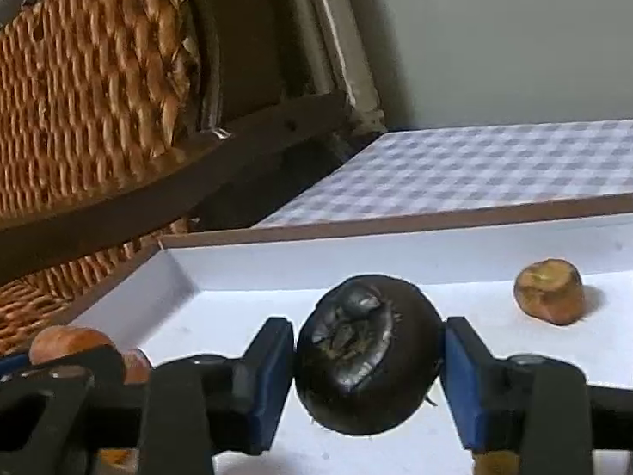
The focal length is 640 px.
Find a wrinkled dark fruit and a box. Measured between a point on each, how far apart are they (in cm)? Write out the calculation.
Wrinkled dark fruit: pixel (371, 348), depth: about 13.0 cm
Box: pixel (203, 293), depth: about 44.5 cm
Difference across the image: about 12.7 cm
Depth difference = 44.5 - 13.0 = 31.5 cm
Distance = sqrt(difference across the image^2 + depth difference^2) = sqrt(12.7^2 + 31.5^2) = 34.0 cm
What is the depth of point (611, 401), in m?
0.089
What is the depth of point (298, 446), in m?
0.266
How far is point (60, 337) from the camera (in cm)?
22.0
